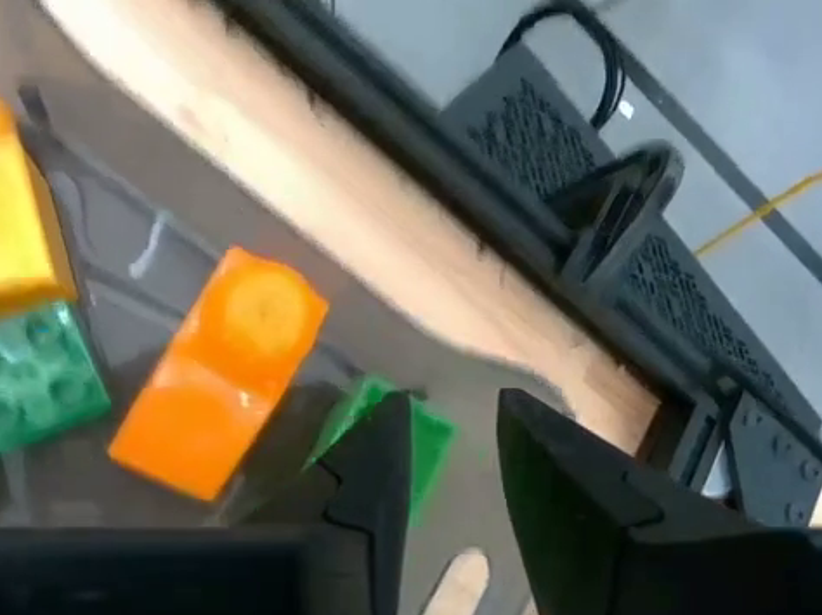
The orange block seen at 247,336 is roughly 0.030 meters across.
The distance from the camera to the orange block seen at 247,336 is 0.131 meters.
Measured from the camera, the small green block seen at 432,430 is 0.161 meters away.
